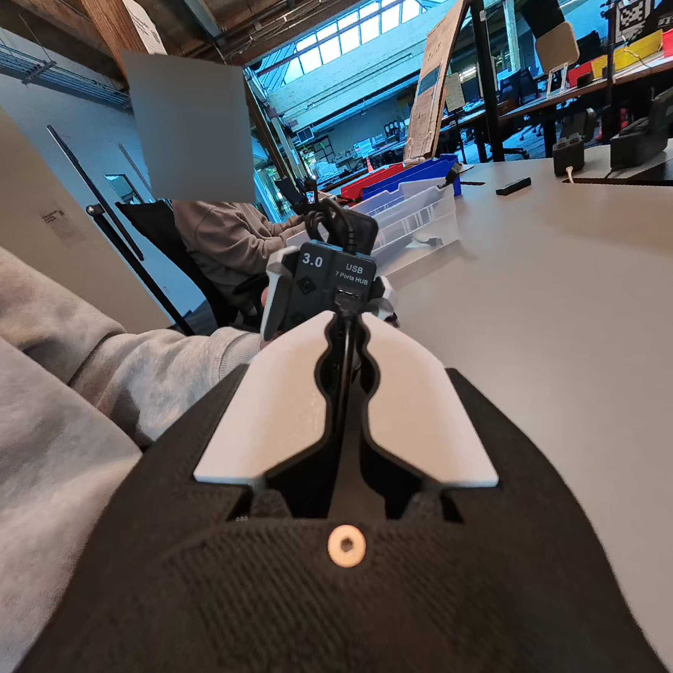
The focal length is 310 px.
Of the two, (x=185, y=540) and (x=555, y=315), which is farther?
(x=555, y=315)

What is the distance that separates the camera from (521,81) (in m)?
4.029

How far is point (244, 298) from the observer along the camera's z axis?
1213 mm

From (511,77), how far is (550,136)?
2234 millimetres

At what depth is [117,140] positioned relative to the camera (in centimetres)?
444.6

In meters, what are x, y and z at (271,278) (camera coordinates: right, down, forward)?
(-0.041, -0.036, 0.197)

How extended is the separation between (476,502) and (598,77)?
2894 millimetres

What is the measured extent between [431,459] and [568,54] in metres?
2.966

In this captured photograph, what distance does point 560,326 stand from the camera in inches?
10.24

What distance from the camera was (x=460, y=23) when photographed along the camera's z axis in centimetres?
93.3

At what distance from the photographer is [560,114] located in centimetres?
214.4

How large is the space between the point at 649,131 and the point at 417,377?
64.9cm

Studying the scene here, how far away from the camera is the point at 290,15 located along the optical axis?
4.742 meters

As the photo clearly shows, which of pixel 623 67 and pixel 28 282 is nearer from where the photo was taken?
pixel 28 282

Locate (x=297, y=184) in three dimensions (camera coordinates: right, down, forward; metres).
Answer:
(-0.629, -2.444, 4.978)

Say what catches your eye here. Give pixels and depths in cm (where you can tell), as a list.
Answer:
- grey sleeve (81,383)
- hub (315,283): 18.0 cm
- seated person (228,236): 104.5 cm
- clear bin (415,220)
- grey table (558,323): 26.5 cm
- blue bin (419,172)

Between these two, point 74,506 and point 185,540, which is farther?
point 74,506

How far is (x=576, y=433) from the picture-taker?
0.182 metres
